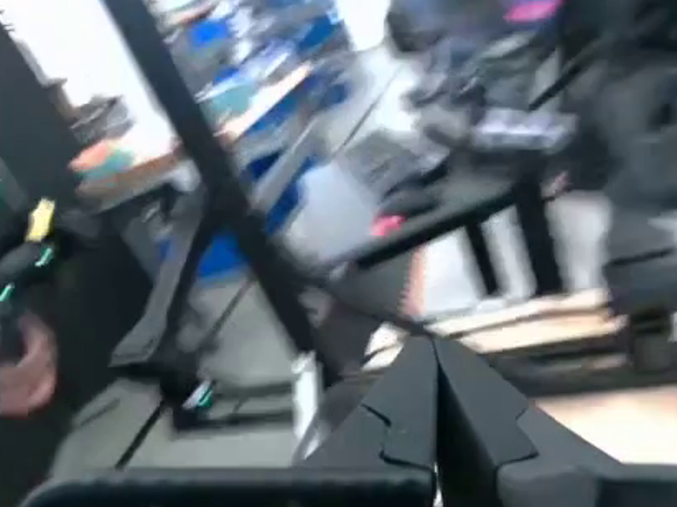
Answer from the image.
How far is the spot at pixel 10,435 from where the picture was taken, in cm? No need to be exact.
About 240 centimetres.
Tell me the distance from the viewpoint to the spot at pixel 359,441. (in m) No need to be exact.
0.06 metres, roughly.
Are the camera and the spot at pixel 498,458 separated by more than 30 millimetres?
yes
